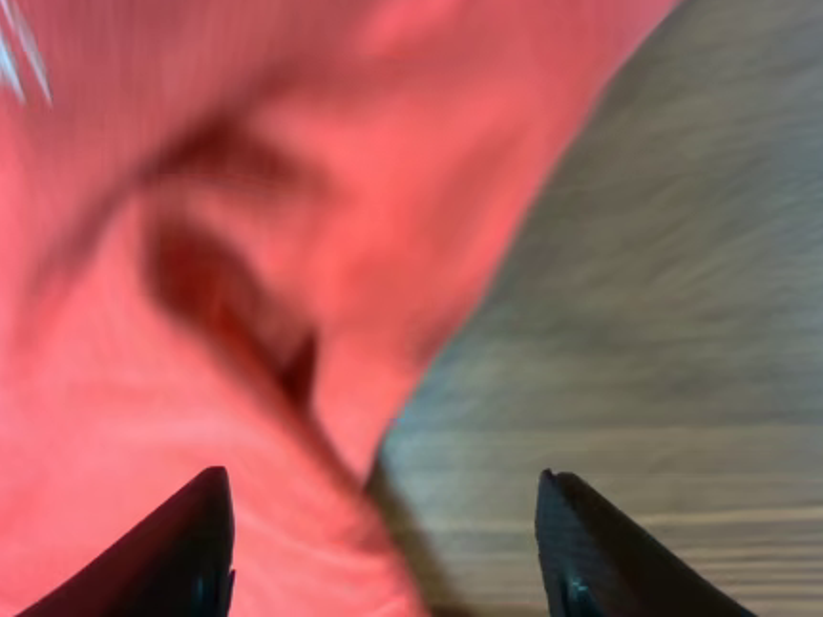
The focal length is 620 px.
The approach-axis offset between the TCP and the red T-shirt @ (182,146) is 52 mm.
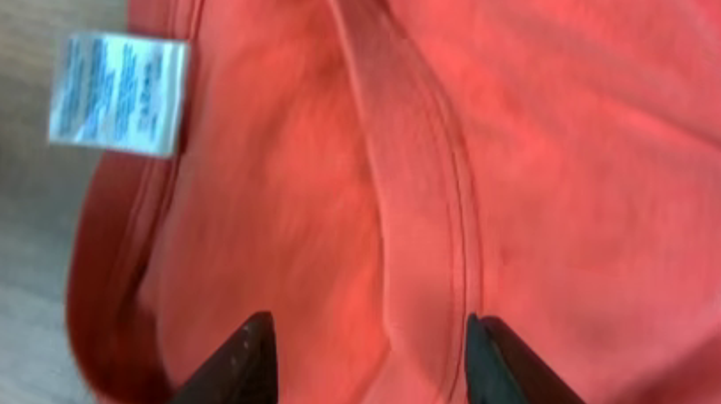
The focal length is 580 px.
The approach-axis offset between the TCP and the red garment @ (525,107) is 57 mm.
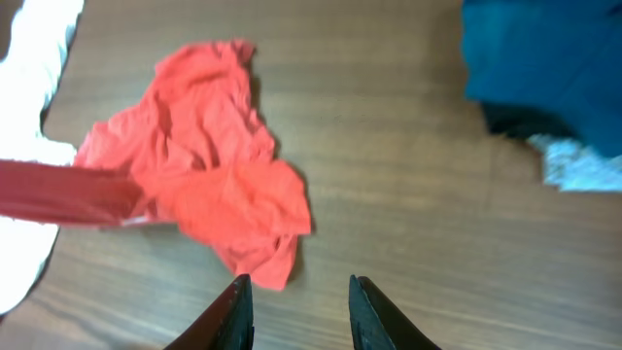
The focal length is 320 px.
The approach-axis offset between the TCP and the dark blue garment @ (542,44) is 266 mm.
